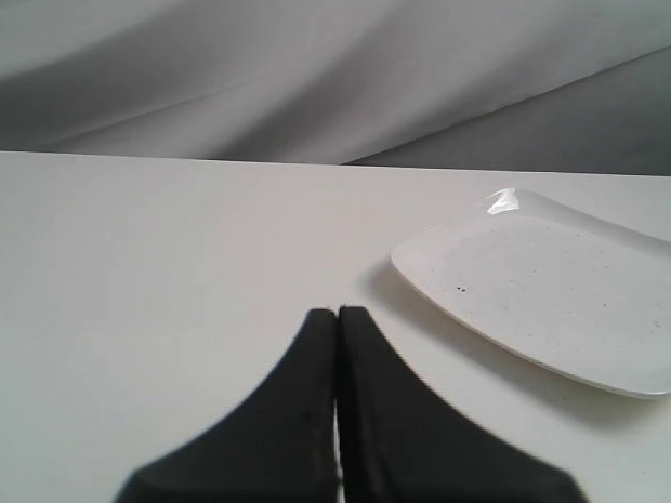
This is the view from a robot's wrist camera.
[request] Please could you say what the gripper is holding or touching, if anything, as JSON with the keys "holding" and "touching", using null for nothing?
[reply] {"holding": null, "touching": null}
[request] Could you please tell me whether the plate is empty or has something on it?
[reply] It is empty.
[request] Seen from the camera, which is farther off, the spot at pixel (x=411, y=387) or the spot at pixel (x=86, y=459)?
[reply] the spot at pixel (x=86, y=459)
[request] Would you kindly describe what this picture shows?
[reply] A pale plate with rounded corners sits on the right of a plain white tabletop, with dark gripper fingers at the bottom and a grey, softly shaded backdrop behind.
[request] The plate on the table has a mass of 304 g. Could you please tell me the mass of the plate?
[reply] The plate has a mass of 304 g.
[request] Which has the larger depth value, the glossy white square plate @ (x=551, y=288) or the spot at pixel (x=184, y=224)?
[reply] the spot at pixel (x=184, y=224)
[request] What's the distance between the spot at pixel (x=86, y=459) and the glossy white square plate @ (x=551, y=288)?
[reply] 35.3 centimetres
[request] camera-to-spot at pixel (x=257, y=293) minus camera-to-spot at pixel (x=79, y=427)?
[reply] 10.7 centimetres
